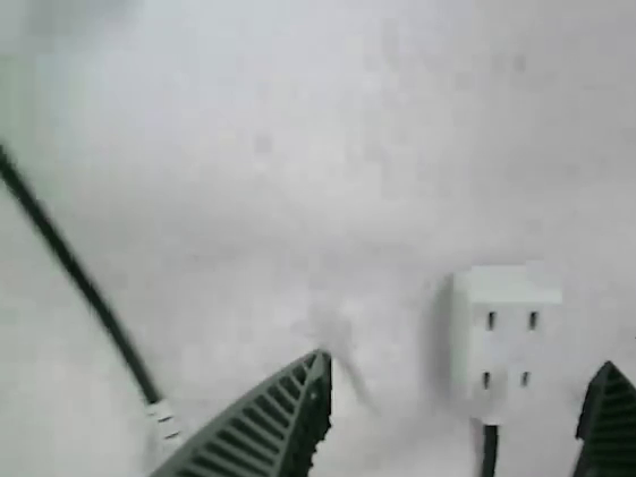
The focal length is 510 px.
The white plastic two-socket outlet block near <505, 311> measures 0.029 metres across.
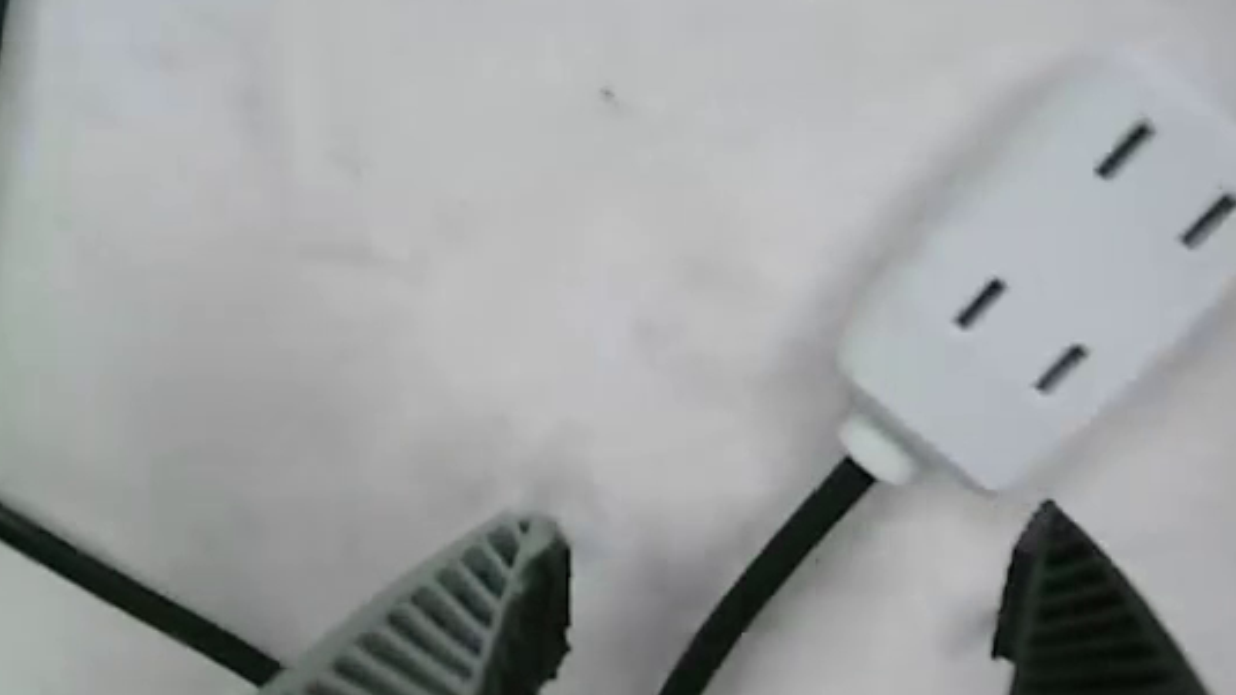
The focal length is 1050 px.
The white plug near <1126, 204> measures 0.033 metres across.
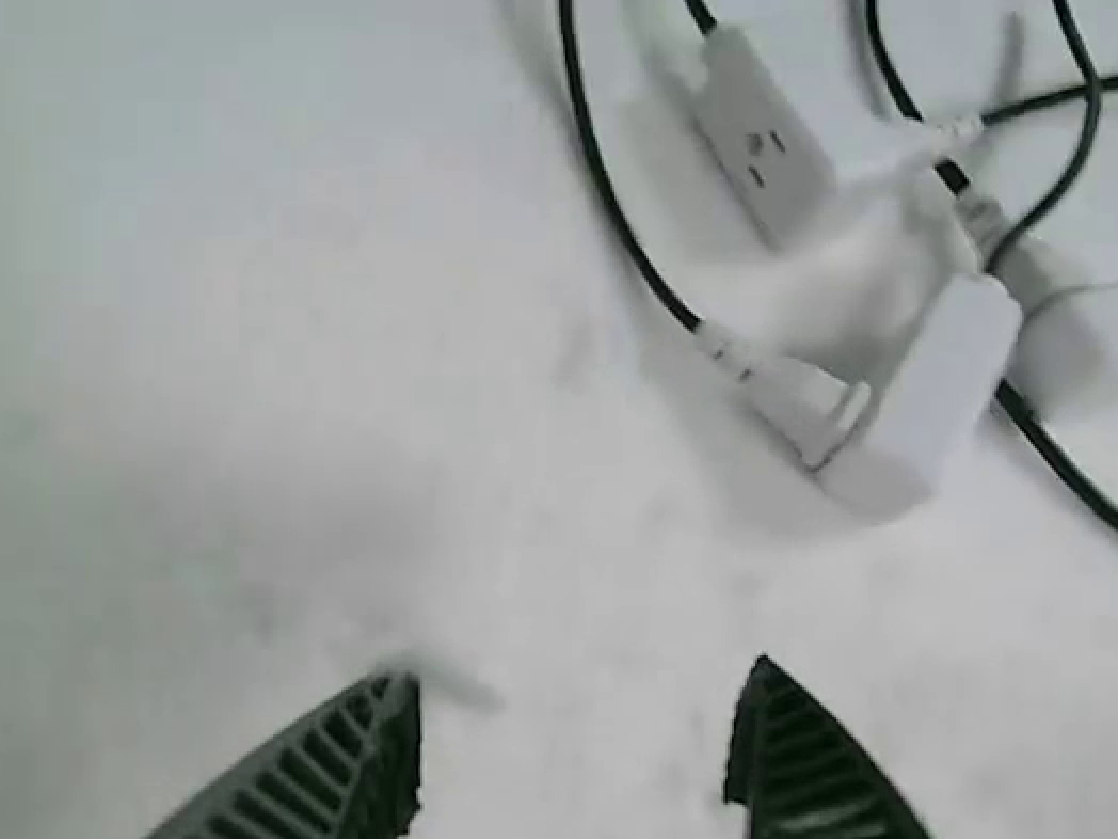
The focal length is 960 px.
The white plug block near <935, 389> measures 0.019 metres across.
